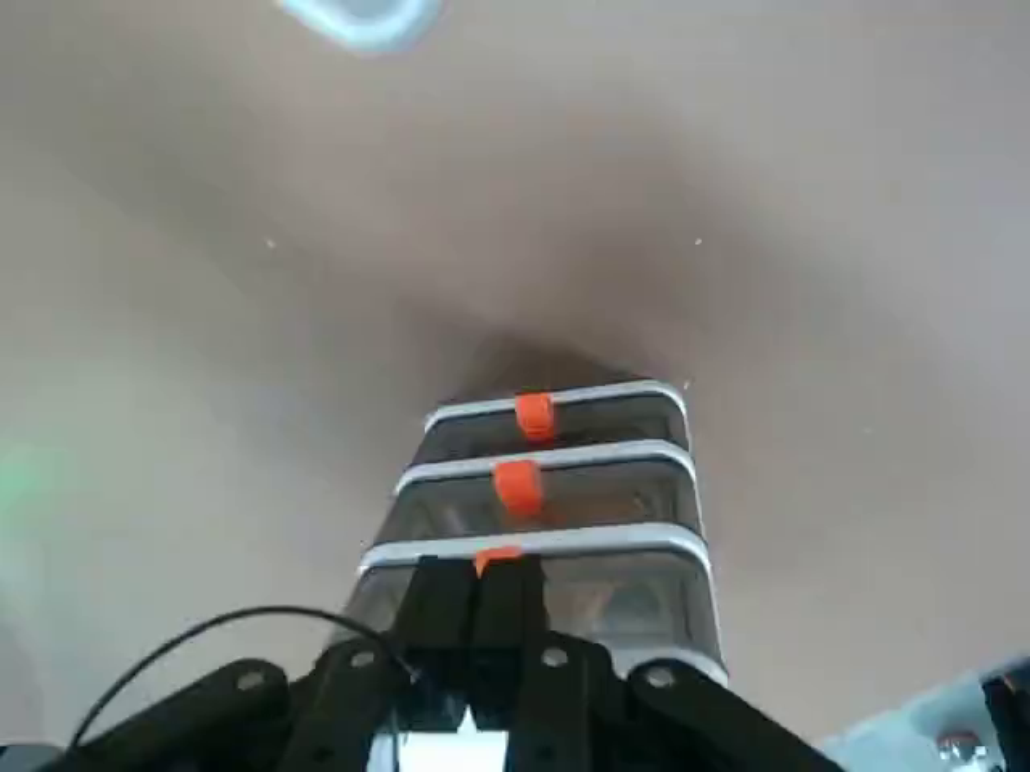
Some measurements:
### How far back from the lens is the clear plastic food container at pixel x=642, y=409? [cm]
Approximately 27.8 centimeters.

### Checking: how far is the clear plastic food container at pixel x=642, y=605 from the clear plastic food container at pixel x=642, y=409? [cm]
Approximately 10.8 centimeters.

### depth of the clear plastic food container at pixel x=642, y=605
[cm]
Approximately 18.8 centimeters.

